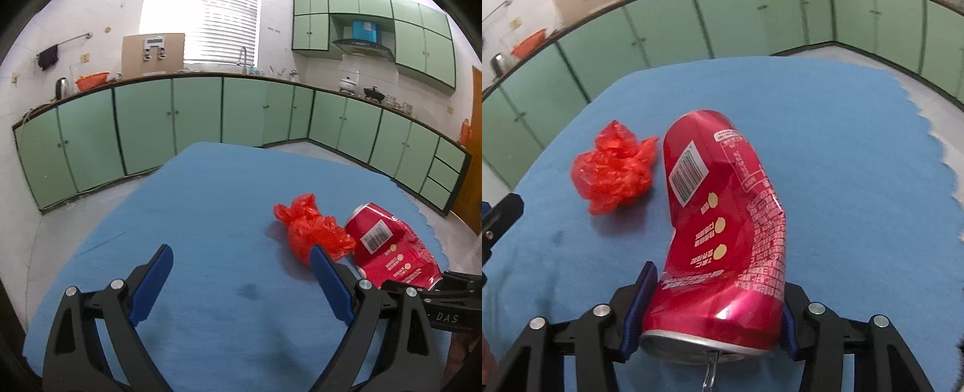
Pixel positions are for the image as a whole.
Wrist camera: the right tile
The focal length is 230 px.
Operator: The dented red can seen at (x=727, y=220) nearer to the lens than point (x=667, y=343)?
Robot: No.
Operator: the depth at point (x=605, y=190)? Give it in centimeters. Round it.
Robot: 15 centimeters.
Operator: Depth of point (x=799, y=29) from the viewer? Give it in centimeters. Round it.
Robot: 153 centimeters.
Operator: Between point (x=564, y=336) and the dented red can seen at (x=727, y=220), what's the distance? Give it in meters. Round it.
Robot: 0.09 meters.
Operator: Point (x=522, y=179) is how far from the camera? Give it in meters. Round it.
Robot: 0.29 meters.
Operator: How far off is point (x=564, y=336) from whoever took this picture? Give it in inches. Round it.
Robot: 2 inches.
